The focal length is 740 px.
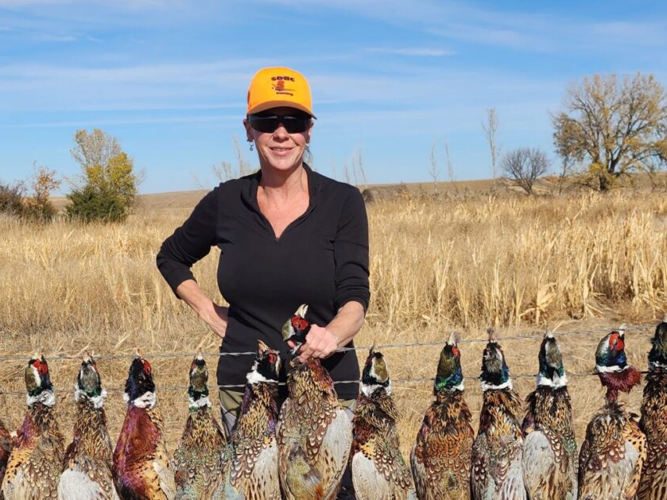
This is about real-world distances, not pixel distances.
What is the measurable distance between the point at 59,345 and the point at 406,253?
4961 millimetres

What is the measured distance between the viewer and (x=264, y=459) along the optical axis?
97.3 inches

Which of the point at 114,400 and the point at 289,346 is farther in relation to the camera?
the point at 114,400

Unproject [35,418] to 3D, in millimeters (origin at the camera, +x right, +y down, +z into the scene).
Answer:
(-1001, 566, 2405)

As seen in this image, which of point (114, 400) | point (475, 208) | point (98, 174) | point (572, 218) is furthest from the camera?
point (98, 174)

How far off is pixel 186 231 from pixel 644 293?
8.05m

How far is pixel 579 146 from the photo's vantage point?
45.4m

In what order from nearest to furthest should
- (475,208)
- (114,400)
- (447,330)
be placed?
1. (114,400)
2. (447,330)
3. (475,208)

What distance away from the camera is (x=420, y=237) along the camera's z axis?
13404mm

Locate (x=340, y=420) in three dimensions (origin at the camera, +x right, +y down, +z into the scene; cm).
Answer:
(2, 57, 248)

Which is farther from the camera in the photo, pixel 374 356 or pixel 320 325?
pixel 320 325

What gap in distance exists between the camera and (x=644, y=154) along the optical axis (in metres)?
44.3

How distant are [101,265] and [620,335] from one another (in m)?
9.53

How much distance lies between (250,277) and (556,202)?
1890 centimetres

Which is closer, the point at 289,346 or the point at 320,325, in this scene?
the point at 289,346

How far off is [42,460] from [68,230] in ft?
55.2

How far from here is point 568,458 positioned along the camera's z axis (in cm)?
260

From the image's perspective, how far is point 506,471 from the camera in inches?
100

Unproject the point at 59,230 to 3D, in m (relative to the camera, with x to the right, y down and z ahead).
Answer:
(-6.97, -0.50, 18.19)

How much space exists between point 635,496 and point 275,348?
144 cm

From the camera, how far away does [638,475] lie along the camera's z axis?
2.62m

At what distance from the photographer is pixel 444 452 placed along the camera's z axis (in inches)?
102

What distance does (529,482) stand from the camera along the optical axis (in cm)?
256
